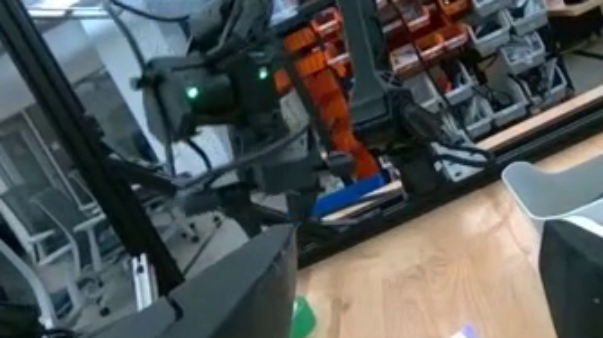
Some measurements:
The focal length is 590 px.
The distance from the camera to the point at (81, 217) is 434cm.
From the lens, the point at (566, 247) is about 9cm away.
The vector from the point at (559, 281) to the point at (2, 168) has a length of 475cm.
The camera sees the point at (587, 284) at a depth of 8cm.
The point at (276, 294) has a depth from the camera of 9cm.
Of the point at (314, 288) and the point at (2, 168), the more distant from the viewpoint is the point at (2, 168).
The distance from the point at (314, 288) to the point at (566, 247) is 61cm.
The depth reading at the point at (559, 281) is 9cm.
